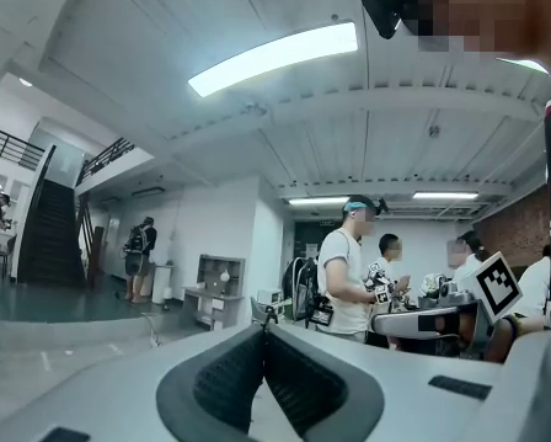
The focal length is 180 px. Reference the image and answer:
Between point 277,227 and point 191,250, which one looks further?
point 277,227

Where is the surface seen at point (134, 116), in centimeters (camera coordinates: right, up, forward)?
(-200.7, 156.6, 211.7)

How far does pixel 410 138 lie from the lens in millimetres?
2390

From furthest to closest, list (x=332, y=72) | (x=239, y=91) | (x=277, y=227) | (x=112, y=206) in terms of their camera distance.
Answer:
(x=112, y=206) → (x=277, y=227) → (x=239, y=91) → (x=332, y=72)

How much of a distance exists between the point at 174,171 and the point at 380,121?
4100 millimetres

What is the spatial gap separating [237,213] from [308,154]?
1.724 meters

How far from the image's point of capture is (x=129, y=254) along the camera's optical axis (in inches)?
125.85

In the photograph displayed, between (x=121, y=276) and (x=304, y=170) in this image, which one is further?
(x=121, y=276)

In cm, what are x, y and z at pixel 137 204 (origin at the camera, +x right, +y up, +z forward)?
(-446.9, 58.3, 516.7)

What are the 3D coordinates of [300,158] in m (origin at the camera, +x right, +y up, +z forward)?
(0.455, 1.126, 3.270)

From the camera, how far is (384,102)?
5.663ft

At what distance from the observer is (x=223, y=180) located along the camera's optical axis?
405.0 cm

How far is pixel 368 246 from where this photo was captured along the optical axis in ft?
16.709

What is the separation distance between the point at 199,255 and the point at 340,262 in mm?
3351

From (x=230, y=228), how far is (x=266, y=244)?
2.753ft

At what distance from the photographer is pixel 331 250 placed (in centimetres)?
110.6

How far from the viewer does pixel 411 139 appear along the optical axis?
94.89 inches

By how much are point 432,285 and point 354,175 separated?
258.4 cm

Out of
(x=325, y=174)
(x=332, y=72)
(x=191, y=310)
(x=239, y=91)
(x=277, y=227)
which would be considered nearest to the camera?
(x=332, y=72)

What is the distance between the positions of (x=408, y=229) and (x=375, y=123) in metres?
3.930

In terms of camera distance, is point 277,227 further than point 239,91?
Yes

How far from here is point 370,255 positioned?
499.8 cm

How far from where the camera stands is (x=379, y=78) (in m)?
1.594
